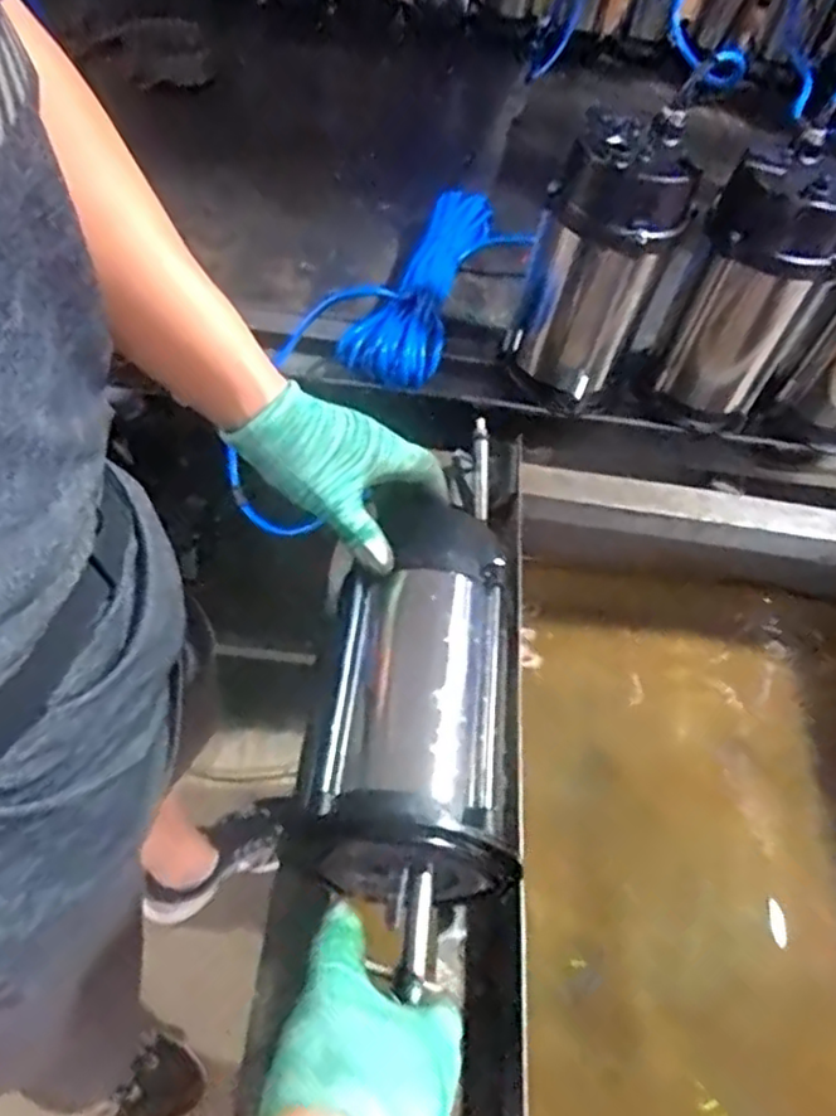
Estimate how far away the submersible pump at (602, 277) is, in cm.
78.5
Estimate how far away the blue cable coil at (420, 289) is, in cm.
91.7
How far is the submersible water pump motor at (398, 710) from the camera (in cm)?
53.5
